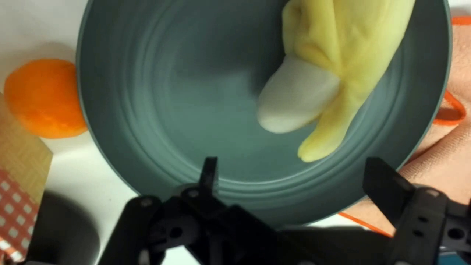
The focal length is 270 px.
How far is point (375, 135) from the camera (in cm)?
22.6
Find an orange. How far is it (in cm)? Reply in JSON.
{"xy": [43, 97], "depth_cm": 16.8}
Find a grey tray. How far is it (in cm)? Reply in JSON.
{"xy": [206, 121], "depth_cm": 22.6}
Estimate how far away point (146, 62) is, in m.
0.194
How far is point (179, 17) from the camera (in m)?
0.183
